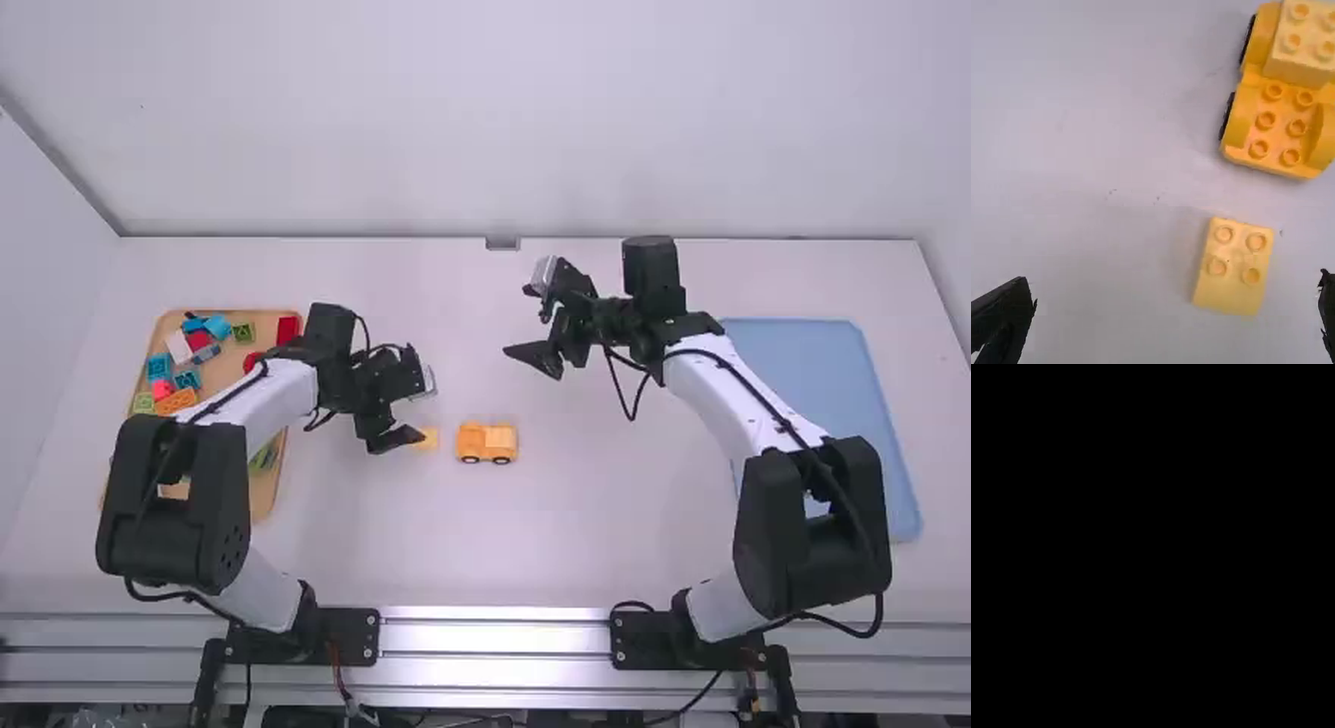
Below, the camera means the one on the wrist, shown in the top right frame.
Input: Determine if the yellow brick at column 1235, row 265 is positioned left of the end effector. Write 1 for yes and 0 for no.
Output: 0
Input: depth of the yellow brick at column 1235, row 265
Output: The camera sees the yellow brick at column 1235, row 265 at a depth of 144 millimetres.
